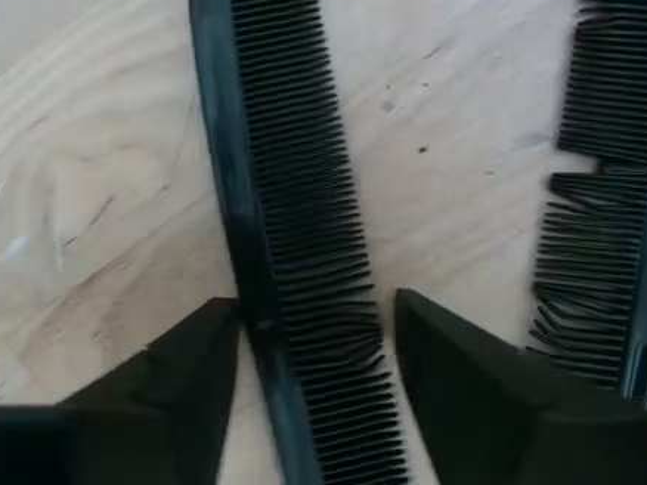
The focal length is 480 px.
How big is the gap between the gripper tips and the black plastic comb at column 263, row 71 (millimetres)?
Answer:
About 53mm.
